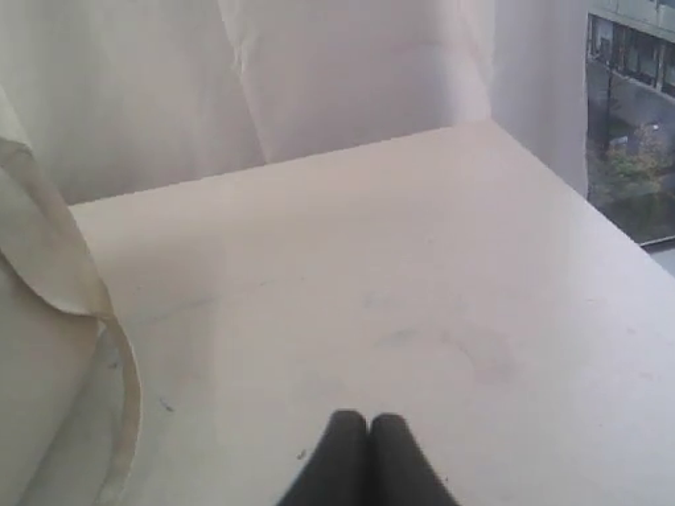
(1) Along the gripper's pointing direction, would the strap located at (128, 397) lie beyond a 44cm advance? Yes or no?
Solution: No
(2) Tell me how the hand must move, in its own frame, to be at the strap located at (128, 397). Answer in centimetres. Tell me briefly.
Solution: Move 15.0cm left, 14.0cm down and 26.8cm forward.
